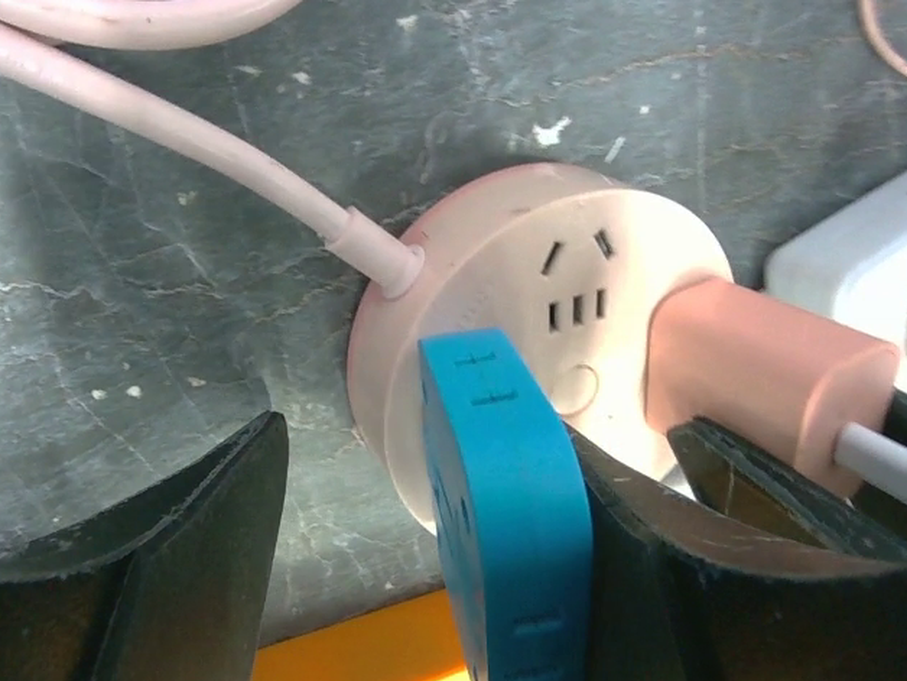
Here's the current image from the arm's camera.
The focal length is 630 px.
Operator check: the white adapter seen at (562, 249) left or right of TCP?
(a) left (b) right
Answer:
b
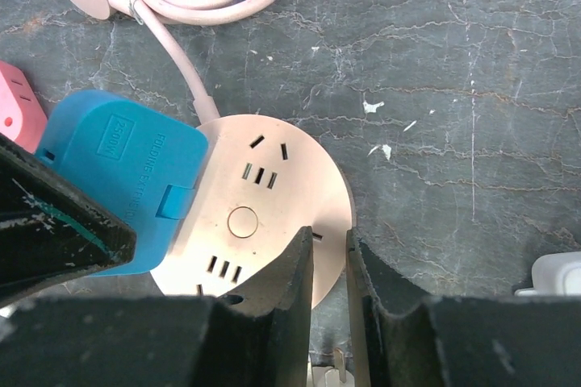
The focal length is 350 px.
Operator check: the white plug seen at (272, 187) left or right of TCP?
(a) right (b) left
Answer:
b
